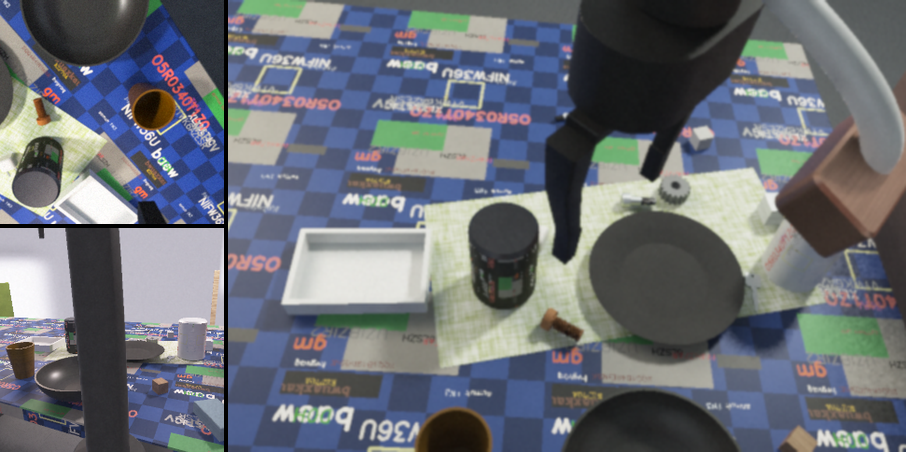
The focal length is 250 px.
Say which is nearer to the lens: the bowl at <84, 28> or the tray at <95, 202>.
The bowl.
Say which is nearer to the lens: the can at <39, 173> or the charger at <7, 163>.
The can.
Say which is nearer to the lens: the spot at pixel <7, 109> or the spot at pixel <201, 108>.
The spot at pixel <7, 109>.
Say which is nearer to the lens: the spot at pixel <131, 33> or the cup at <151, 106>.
The spot at pixel <131, 33>.
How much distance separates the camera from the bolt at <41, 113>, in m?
0.417 m.
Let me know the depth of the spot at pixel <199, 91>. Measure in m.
0.463 m.
